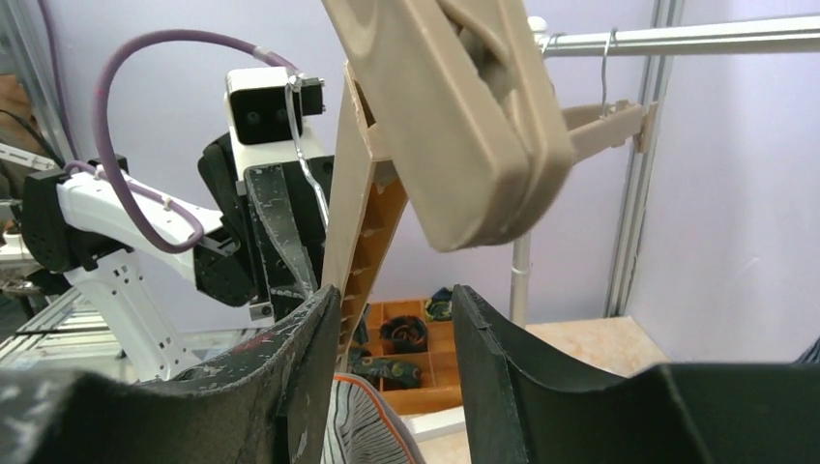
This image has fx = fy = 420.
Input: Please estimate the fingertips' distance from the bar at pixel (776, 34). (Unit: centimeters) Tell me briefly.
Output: About 26.9cm straight-line.
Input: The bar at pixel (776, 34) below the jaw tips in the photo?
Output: No.
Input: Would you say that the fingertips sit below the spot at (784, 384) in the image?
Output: No.
